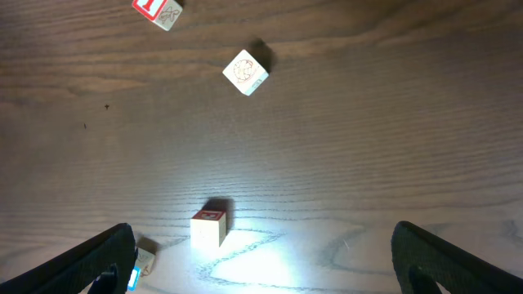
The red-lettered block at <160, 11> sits 0.252 m from the gripper's fingertips.
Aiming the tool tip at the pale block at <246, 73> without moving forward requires 0.013 m to the left and 0.030 m up.
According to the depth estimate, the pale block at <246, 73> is 0.248 m from the camera.
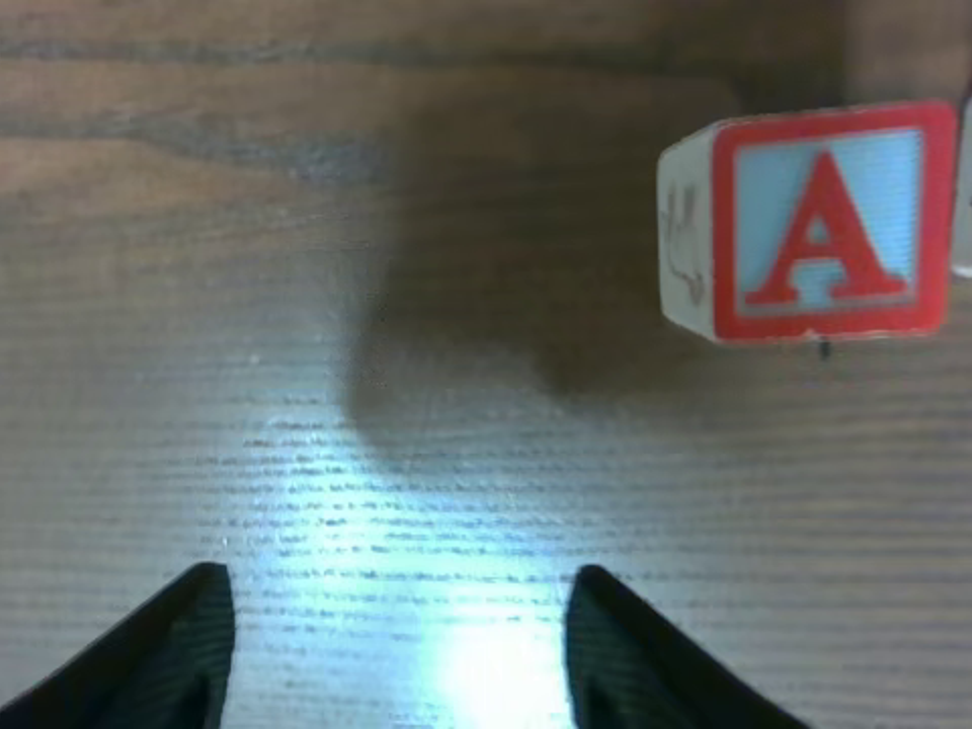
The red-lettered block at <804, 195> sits 0.080 m from the gripper's fingertips.
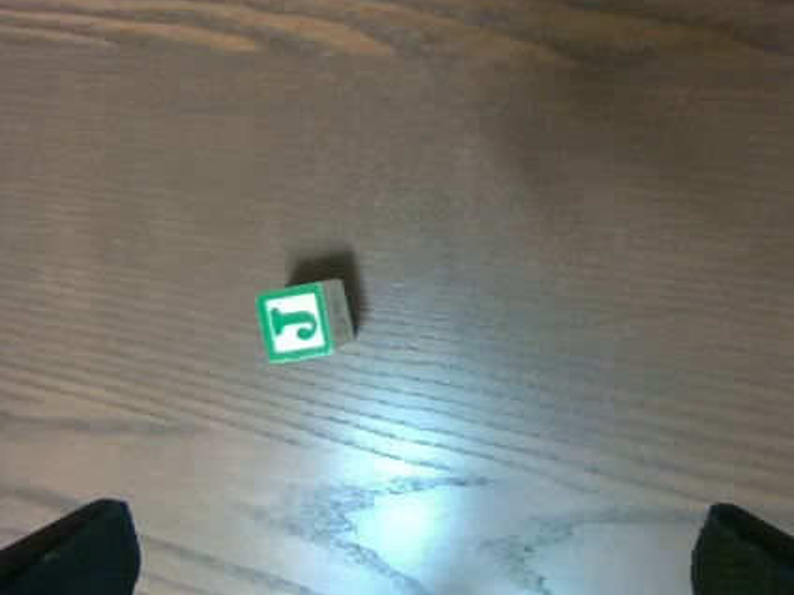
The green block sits 0.160 m from the gripper's fingertips.
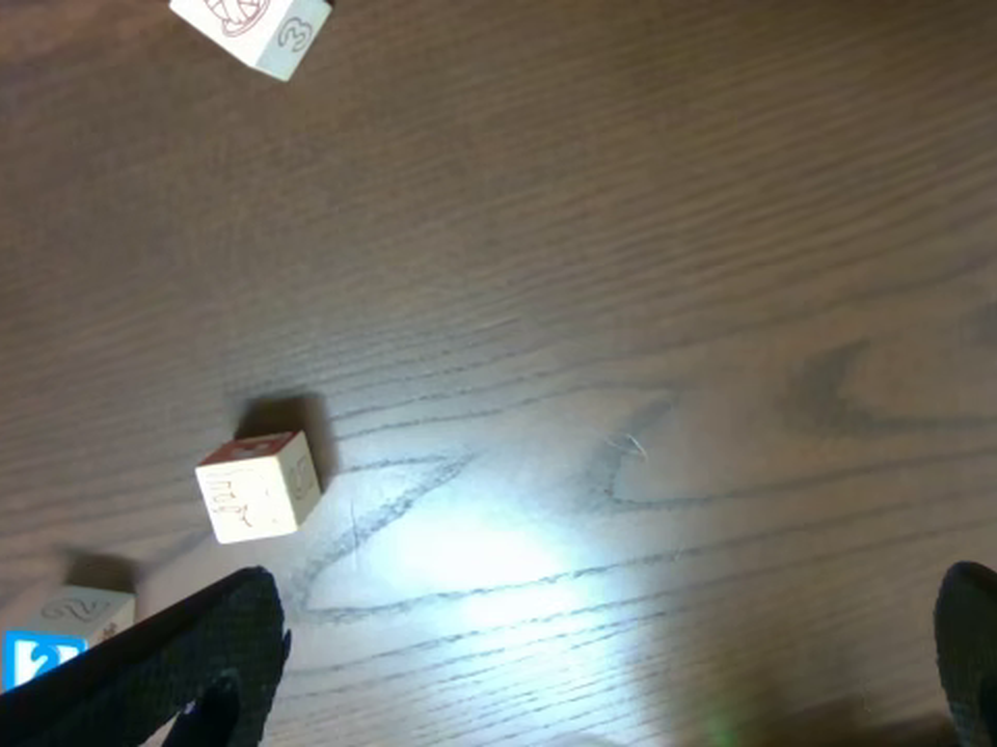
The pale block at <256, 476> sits 0.186 m from the gripper's fingertips.
